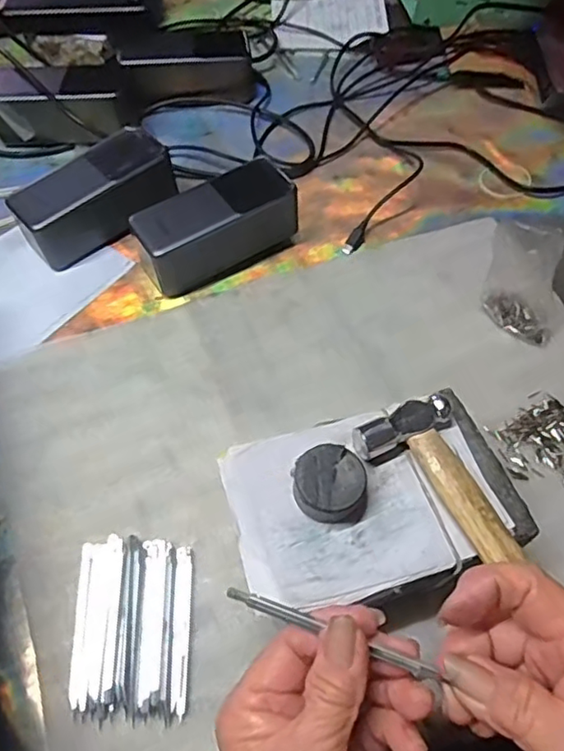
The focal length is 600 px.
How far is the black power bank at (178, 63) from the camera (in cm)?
59.8
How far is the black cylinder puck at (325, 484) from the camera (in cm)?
32.5
